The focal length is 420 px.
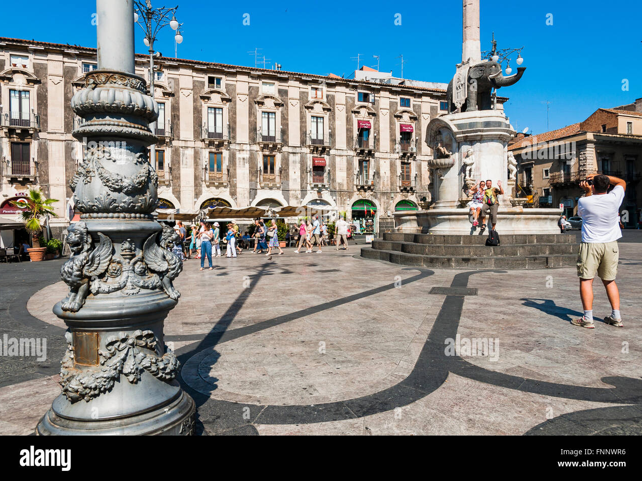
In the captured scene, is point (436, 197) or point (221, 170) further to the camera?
point (221, 170)

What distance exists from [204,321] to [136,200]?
372cm

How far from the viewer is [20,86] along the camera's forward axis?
30.1 metres

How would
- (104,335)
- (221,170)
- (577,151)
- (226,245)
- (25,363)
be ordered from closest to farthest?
(104,335), (25,363), (226,245), (221,170), (577,151)

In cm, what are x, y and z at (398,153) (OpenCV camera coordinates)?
(742, -834, 4063)

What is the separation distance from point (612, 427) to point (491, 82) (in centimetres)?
1457

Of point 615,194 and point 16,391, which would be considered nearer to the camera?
point 16,391

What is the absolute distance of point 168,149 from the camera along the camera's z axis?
32955mm

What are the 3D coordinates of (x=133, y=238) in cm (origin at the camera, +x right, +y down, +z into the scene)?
(-110, -1, 250)

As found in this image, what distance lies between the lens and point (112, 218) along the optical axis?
2.46 meters

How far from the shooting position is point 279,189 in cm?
3623

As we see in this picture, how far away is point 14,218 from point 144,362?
112ft

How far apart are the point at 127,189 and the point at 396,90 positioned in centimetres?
4136

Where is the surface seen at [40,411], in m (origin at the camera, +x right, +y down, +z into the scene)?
(-2.05, 1.25, 3.10)

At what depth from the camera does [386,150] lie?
40.3 metres

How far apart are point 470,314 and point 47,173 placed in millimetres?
33438

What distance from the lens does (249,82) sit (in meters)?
35.4

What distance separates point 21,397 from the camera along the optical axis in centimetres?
337

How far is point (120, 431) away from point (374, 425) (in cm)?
154

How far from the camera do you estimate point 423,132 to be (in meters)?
41.8

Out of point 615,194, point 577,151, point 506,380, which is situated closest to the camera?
point 506,380

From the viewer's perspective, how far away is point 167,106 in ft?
109

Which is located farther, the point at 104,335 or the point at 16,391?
the point at 16,391
